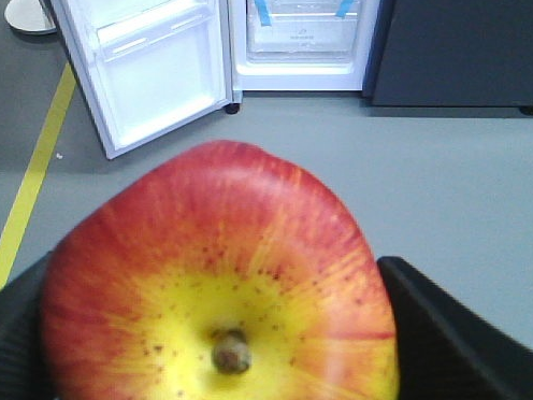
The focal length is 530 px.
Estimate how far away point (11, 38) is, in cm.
180.2
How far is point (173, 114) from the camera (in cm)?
139.5
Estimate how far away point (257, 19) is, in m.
1.396
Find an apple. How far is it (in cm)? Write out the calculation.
Position in the image: (215, 304)
Edge pixels: (43, 288), (382, 286)
Size in the image = √((382 - 43)² + (288 - 286)²) = 339 px
Physical size ≈ 6.3 cm
Distance = focal length × physical size / size in the image = 530 × 6.3 / 339 = 9.8 cm
